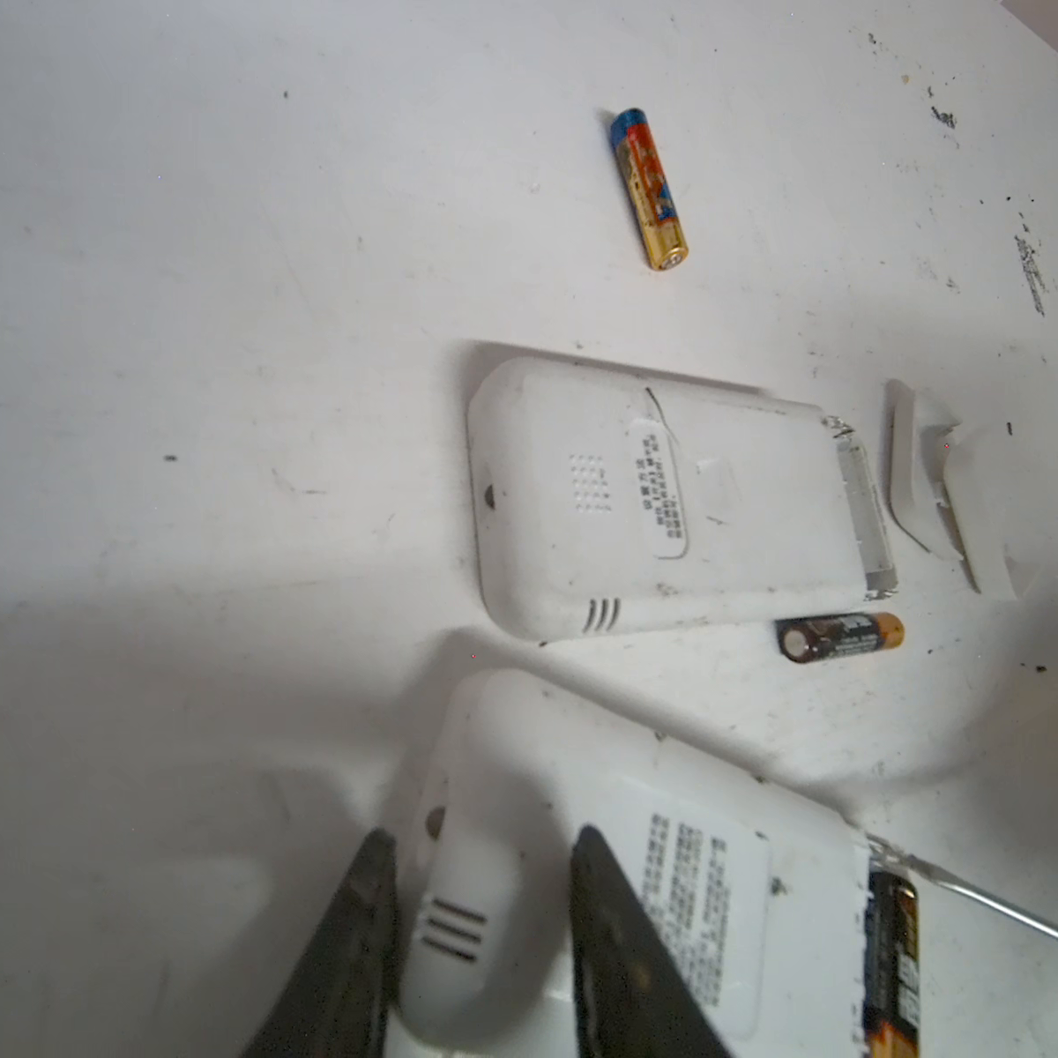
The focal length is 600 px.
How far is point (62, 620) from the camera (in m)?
0.086
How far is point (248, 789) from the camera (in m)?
0.093
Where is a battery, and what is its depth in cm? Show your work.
Position in the image: (633, 141)
Edges: (623, 112), (672, 266)
Apparent span = √((672 - 623)² + (266 - 112)²) = 162 px
Actual span ≈ 4.3 cm
Distance = focal length · actual span / apparent span = 600 · 4.3 / 162 = 15.9 cm
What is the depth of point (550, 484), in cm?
11.4
